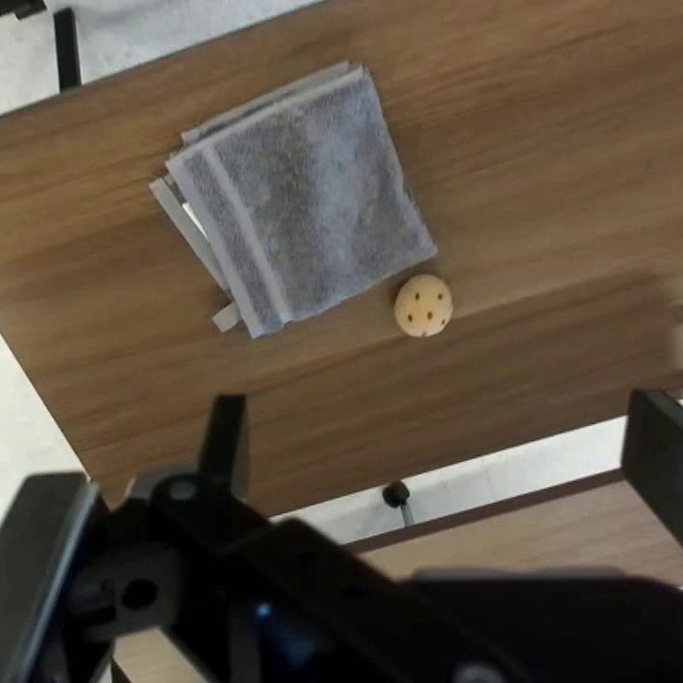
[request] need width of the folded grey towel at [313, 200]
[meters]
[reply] 0.164
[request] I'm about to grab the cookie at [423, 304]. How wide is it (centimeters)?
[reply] 5.0
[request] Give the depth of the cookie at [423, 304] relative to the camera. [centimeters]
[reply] 57.9
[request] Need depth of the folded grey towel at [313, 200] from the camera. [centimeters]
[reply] 54.7
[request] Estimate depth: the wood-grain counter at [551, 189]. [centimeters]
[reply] 56.7
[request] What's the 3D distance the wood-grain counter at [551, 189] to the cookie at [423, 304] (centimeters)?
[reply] 13.9
